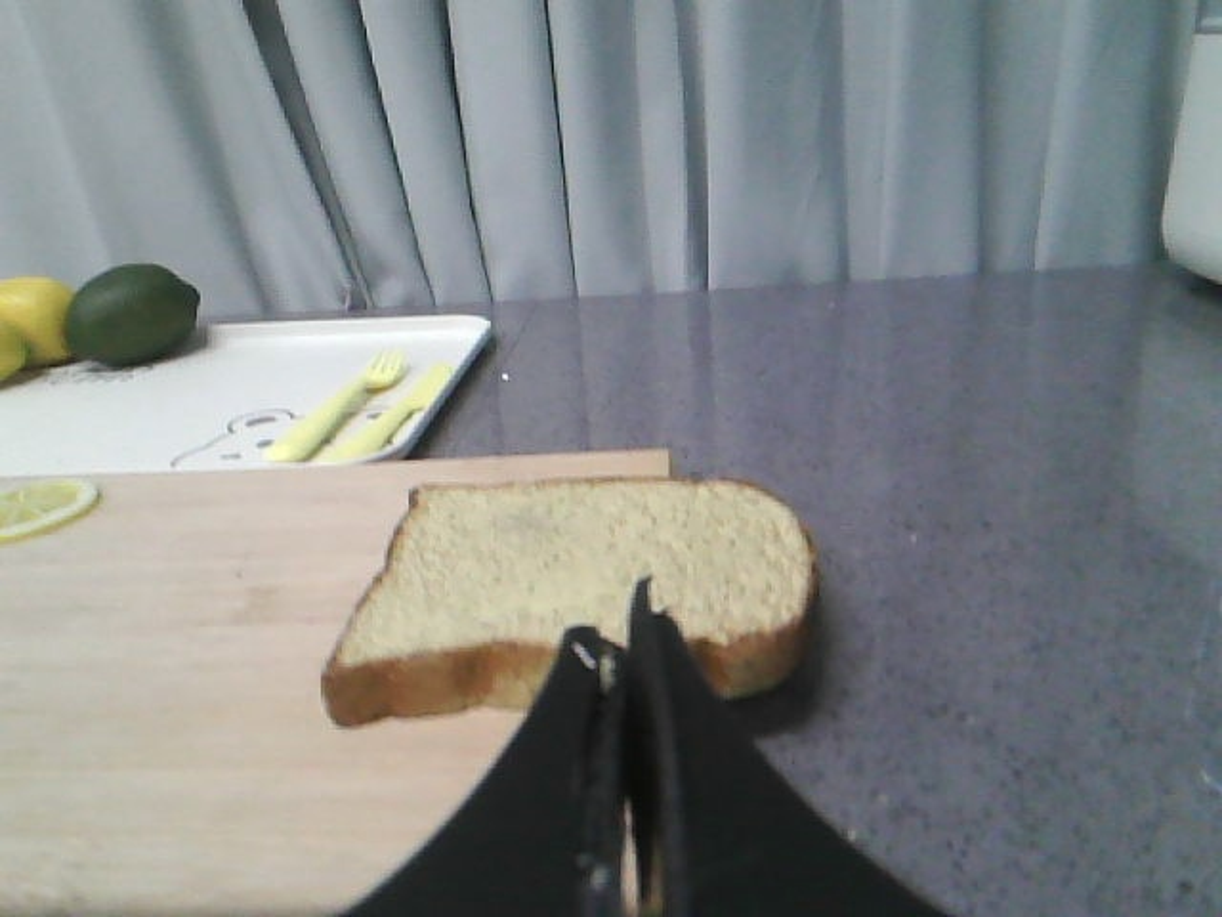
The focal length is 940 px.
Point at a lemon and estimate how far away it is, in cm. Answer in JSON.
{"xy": [31, 300], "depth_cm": 64.7}
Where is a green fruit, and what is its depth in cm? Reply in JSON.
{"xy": [134, 314], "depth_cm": 63.6}
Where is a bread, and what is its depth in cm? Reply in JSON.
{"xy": [493, 568], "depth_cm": 30.3}
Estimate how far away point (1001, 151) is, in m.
0.701
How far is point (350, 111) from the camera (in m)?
0.720
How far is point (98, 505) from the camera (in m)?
0.409
